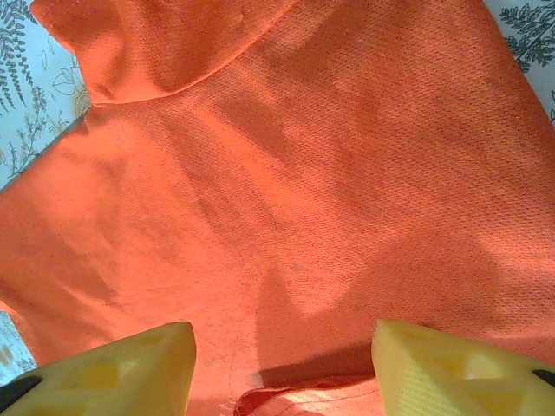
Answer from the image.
Give me the difference in range between the spot at [150, 292] and the spot at [358, 55], the first being farther. Give it in mm. Leave out the unit. 125
How far is the spot at [193, 311] from me, looking through this camera in mm? Leave out the unit. 237
Camera-to-spot at [21, 133] range in mm? Leave out the unit. 276
Tell me how far into the scene the spot at [40, 103] sits, measured from the camera. Give it in mm. Leave out the unit. 249
Give the depth of the spot at [98, 150] relative to the camera. Give it in mm. Leave out the unit. 231
Find the depth of the spot at [183, 256]. Give it in mm. Leave out the unit. 223
What's the distance between the spot at [40, 103] and the spot at [98, 150] in mm? Leave out the unit. 68
